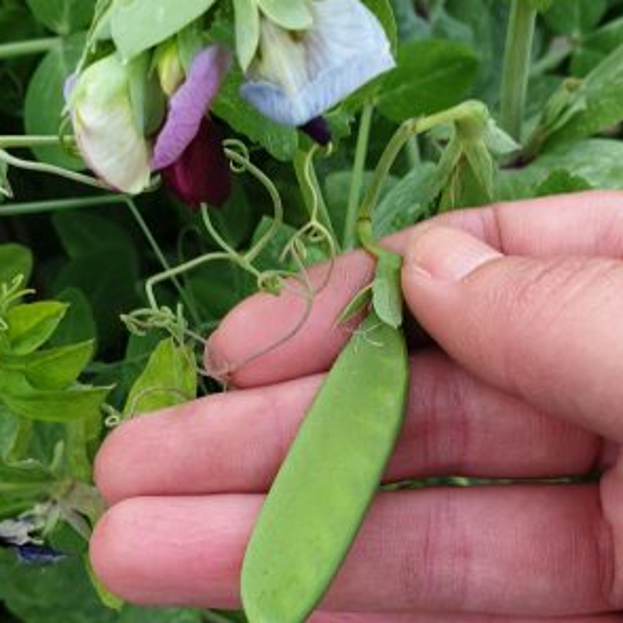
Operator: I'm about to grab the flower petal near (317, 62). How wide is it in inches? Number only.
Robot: 0.9
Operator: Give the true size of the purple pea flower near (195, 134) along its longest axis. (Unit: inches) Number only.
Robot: 0.9
